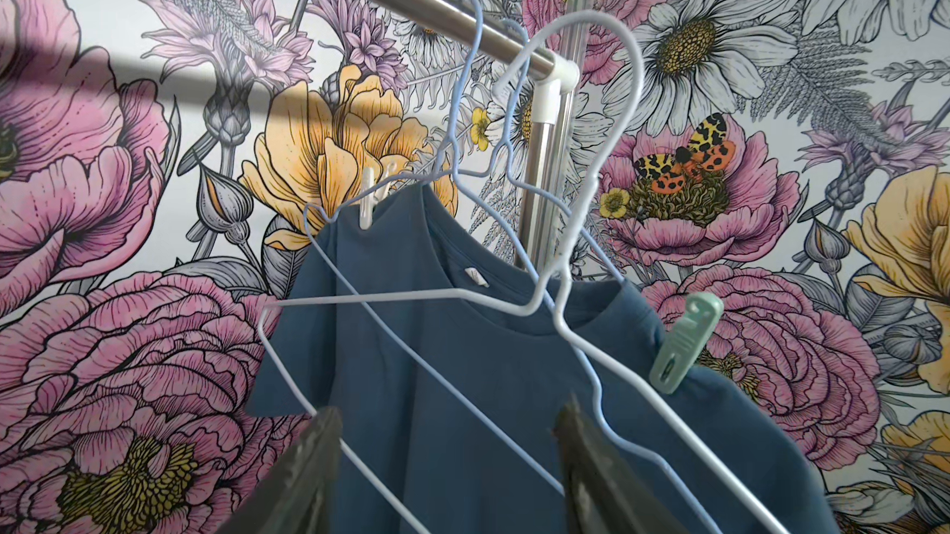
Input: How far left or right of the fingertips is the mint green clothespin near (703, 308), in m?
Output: Right: 0.110 m
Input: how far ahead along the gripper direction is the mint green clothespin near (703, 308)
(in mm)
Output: 64 mm
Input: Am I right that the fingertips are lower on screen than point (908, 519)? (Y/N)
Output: N
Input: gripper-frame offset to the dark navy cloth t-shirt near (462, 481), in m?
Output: Right: 0.008 m, down: 0.227 m, forward: 0.115 m
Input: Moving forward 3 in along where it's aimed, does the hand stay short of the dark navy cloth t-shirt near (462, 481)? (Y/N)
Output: Y
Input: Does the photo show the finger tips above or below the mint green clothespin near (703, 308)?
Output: Below
